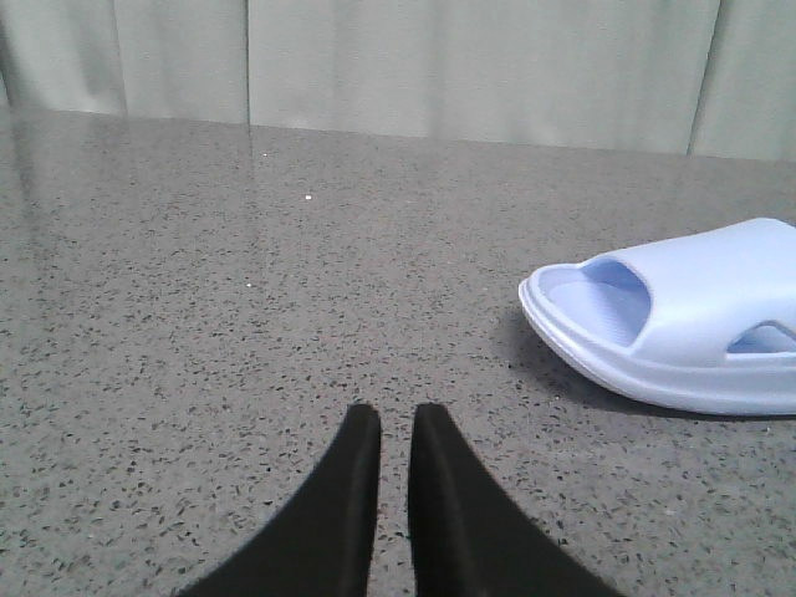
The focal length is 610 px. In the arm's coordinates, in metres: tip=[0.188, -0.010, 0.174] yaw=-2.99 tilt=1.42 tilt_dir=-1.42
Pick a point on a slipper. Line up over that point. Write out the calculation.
Slipper: pixel (679, 316)
Going straight down, the gripper lands: below the image
Error right in the image ≈ 0.114 m
Error up in the image ≈ 0.115 m
Image right, in the arm's axes = (cos(yaw), sin(yaw)) = (cos(-2.99), sin(-2.99)) = (-0.989, -0.151)
Image up, in the arm's axes = (-sin(yaw), cos(yaw)) = (0.151, -0.989)
Move = error right × image right + error up × image up = 0.114 × (-0.989, -0.151) + 0.115 × (0.151, -0.989) = (-0.095, -0.131) m
Goal = tip + move = (0.188, -0.010) + (-0.095, -0.131) = (0.093, -0.141) m
Length of the move = √((-0.095)² + (-0.131)²) = 0.162 m
Lined up to begin with (within 0.02 m)? 0.162 ≥ 0.02, so no
